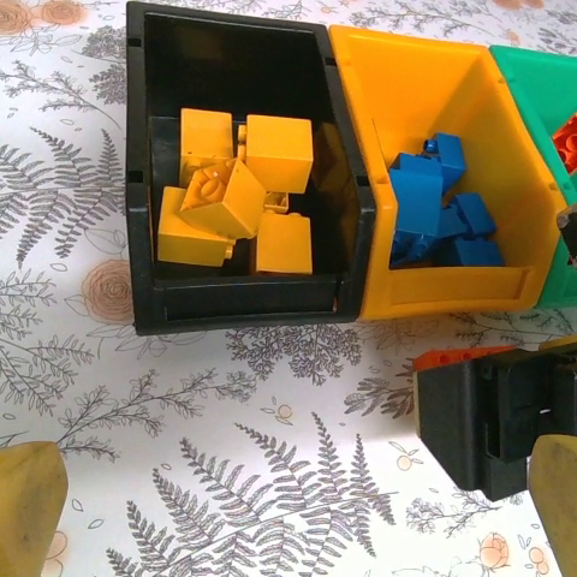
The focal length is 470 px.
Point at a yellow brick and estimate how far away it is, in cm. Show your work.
Position in the image: (279, 143)
Opposite edges: (277, 191), (281, 116)
Size in the image = √((281 − 277)² + (191 − 116)²) = 75 px
Real size ≈ 4.3 cm
Depth = focal length × real size ÷ size in the image = 470 × 4.3 ÷ 75 = 26.9 cm
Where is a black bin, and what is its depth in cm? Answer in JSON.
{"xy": [194, 59], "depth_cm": 28.9}
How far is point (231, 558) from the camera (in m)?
0.22
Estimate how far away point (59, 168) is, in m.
0.29
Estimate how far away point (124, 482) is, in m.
0.23
